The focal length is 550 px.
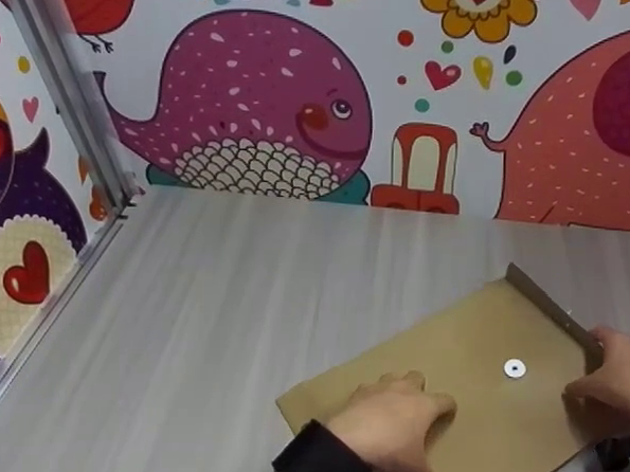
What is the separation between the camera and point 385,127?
0.771 meters

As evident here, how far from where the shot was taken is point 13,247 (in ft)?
2.560

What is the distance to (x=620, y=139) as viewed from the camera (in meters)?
0.688

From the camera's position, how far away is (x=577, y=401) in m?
0.572

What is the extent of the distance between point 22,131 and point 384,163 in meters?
0.462

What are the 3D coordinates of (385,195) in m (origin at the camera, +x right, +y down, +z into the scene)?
(0.109, -0.062, 0.846)

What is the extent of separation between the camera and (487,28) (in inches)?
25.43

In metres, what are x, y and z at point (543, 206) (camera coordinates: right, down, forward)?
(0.340, -0.045, 0.785)

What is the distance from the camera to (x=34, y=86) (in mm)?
801

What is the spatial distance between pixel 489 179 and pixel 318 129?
25.4 centimetres

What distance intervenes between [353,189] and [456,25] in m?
0.289

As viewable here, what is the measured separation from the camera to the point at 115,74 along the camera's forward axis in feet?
2.708

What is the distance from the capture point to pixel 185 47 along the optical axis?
2.532ft

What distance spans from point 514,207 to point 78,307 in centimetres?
61.1

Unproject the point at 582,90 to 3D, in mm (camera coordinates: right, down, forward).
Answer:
(336, -184, 662)

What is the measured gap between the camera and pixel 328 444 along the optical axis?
450mm
